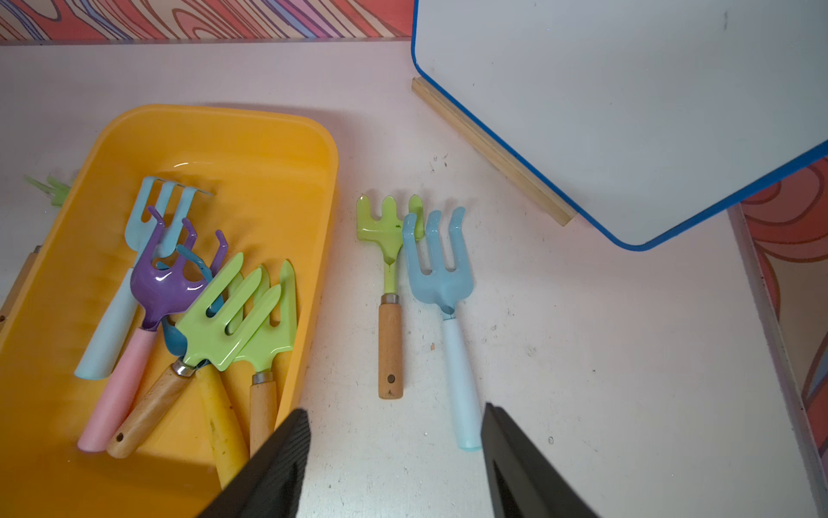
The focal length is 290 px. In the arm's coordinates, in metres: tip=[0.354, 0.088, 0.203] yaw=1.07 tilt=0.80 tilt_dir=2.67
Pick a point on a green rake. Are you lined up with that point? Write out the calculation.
Green rake: at (388, 251)
Spot straight below the gripper: (407, 386)
Gap right in the picture ≈ -0.020 m
Gap up in the picture ≈ 0.125 m
Picture right, in the arm's axes = (cos(yaw), sin(yaw)) = (cos(1.07), sin(1.07)) = (0.480, 0.877)
Picture up, in the arm's axes = (-sin(yaw), cos(yaw)) = (-0.877, 0.480)
Move = gap right × picture right + gap up × picture up = -0.020 × (0.480, 0.877) + 0.125 × (-0.877, 0.480) = (-0.119, 0.042) m
Goal = tip + move = (0.354, 0.088) + (-0.119, 0.042) = (0.235, 0.130) m
Length of the move = √((-0.119)² + 0.042²) = 0.126 m
Lined up (within 0.02 m)? 0.126 ≥ 0.02, so no
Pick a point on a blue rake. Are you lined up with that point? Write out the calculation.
Blue rake: at (441, 273)
Spot straight below the gripper: (407, 386)
Gap right in the picture ≈ 0.035 m
Gap up in the picture ≈ 0.101 m
Picture right, in the arm's axes = (cos(yaw), sin(yaw)) = (cos(1.07), sin(1.07)) = (0.480, 0.877)
Picture up, in the arm's axes = (-sin(yaw), cos(yaw)) = (-0.877, 0.480)
Move = gap right × picture right + gap up × picture up = 0.035 × (0.480, 0.877) + 0.101 × (-0.877, 0.480) = (-0.072, 0.079) m
Goal = tip + move = (0.354, 0.088) + (-0.072, 0.079) = (0.282, 0.167) m
Length of the move = √((-0.072)² + 0.079²) = 0.107 m
Lined up (within 0.02 m)? 0.107 ≥ 0.02, so no
